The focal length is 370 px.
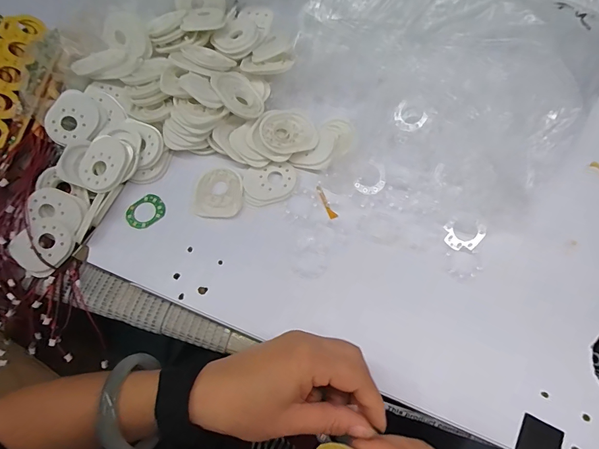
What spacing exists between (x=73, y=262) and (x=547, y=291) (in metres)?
0.454

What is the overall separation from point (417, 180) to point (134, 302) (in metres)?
0.307

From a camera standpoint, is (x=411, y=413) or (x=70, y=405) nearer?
(x=70, y=405)

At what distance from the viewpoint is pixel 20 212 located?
14.54 inches

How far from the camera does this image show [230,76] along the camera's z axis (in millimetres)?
384

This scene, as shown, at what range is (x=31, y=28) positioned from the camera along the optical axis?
0.439 m

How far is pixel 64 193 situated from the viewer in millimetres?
381

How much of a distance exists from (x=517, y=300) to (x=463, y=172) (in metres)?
0.126

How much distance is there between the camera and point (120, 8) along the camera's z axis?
41.3 cm

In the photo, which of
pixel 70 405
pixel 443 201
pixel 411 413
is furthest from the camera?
pixel 443 201

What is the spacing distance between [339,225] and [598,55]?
0.308 meters

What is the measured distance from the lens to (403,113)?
39.1cm

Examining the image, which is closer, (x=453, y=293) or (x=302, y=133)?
(x=453, y=293)

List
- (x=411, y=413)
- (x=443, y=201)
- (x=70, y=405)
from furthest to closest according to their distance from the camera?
(x=443, y=201) > (x=411, y=413) > (x=70, y=405)

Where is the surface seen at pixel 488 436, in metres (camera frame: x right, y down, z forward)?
(0.152, 0.171, 0.303)

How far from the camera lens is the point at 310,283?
0.349 m

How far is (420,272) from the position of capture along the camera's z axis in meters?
0.350

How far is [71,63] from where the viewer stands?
1.334 ft

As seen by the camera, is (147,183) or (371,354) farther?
(147,183)

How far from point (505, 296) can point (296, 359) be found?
208 millimetres

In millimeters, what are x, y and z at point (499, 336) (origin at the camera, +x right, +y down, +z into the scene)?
(174, 98, 329)

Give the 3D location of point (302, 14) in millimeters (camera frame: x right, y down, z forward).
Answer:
(3, -234, 414)

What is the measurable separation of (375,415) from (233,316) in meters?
0.145
